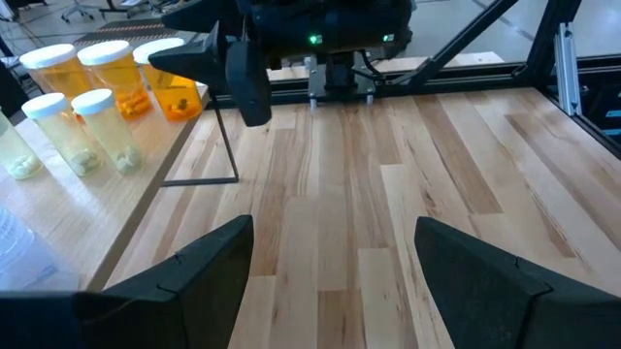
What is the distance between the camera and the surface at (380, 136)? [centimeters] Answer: About 50.2 cm.
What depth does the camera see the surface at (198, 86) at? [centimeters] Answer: About 35.8 cm.
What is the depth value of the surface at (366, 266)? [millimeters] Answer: About 330 mm.
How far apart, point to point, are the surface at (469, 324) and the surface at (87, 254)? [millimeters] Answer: About 210 mm.
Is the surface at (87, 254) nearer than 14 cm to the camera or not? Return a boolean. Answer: False
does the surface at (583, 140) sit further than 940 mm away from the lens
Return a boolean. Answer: False
